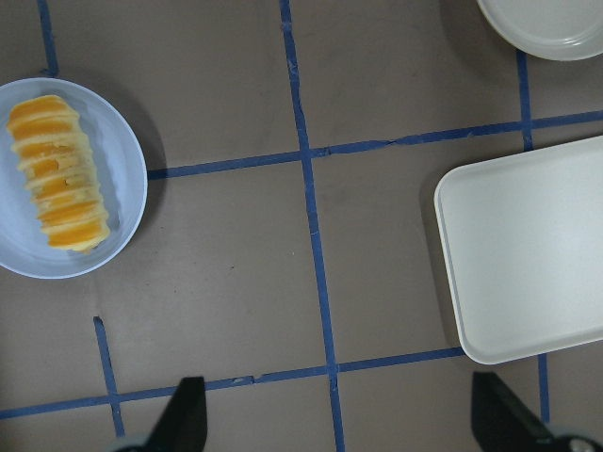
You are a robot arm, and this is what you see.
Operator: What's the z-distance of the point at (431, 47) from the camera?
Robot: Around 450 millimetres
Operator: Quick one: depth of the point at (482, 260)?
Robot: Around 473 millimetres
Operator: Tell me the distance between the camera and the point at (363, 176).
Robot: Around 463 millimetres
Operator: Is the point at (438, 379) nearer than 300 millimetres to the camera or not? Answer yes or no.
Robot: No
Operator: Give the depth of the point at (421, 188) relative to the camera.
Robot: Around 466 millimetres
